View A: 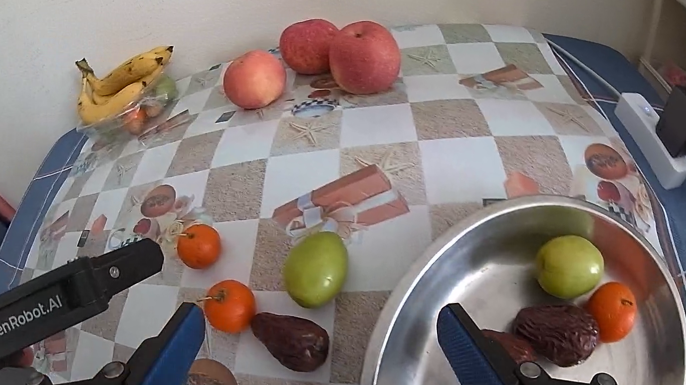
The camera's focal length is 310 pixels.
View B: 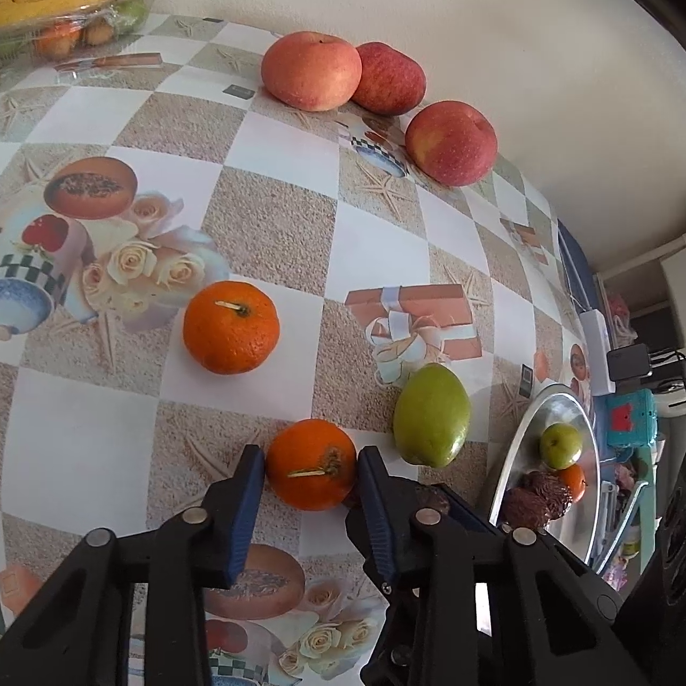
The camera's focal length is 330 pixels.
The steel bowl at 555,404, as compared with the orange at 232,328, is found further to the right in the image.
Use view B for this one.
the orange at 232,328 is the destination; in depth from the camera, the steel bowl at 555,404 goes closer
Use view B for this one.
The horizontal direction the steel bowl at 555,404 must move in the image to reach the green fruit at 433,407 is left.
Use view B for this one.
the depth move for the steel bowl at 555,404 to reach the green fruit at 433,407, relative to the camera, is closer
